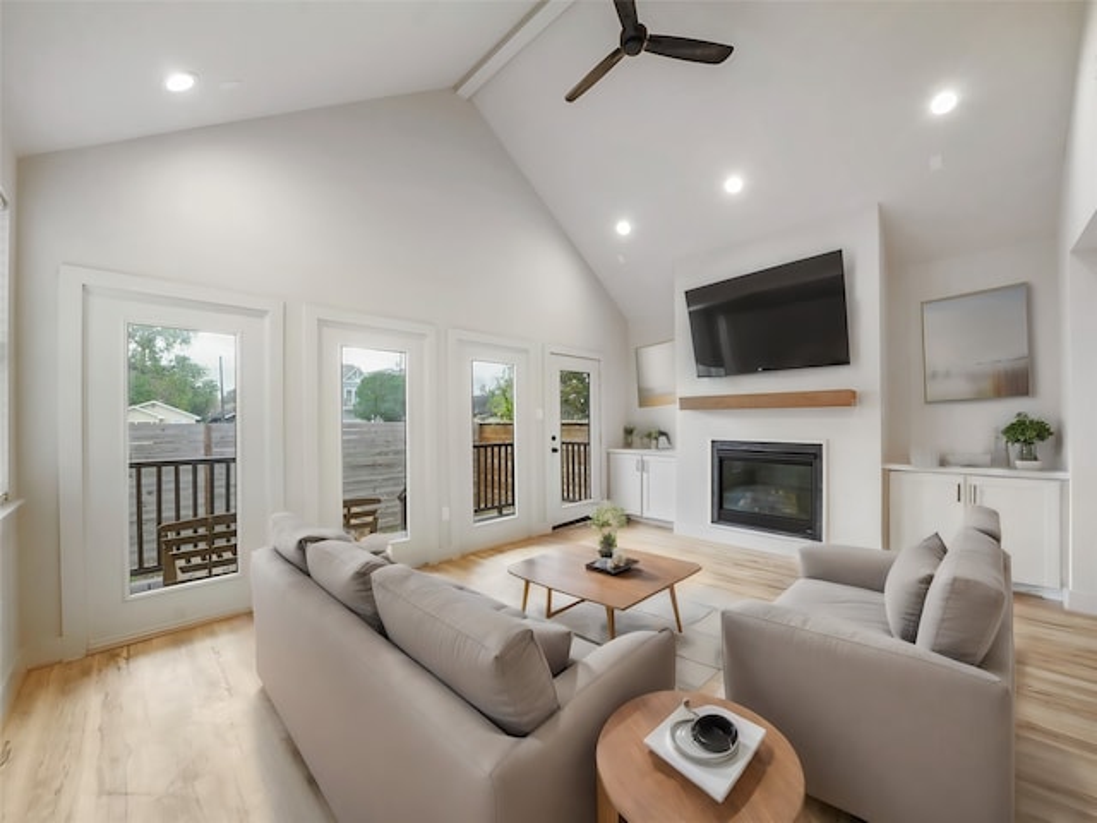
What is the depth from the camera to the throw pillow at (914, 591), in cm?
158.3
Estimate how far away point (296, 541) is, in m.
2.002
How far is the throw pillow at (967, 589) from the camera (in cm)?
132.6
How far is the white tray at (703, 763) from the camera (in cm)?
104.0
